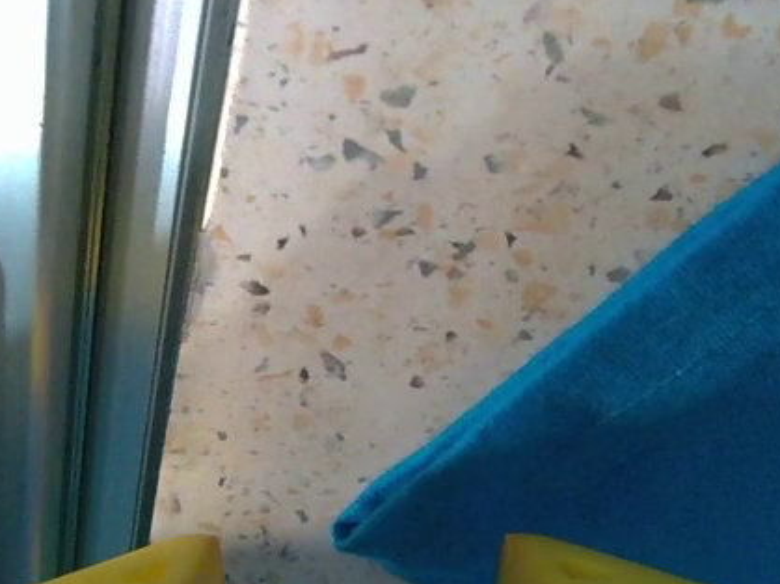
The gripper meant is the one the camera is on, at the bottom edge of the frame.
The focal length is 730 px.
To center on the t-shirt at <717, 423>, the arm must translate right.
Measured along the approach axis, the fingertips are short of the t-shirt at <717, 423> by 0.7 cm.
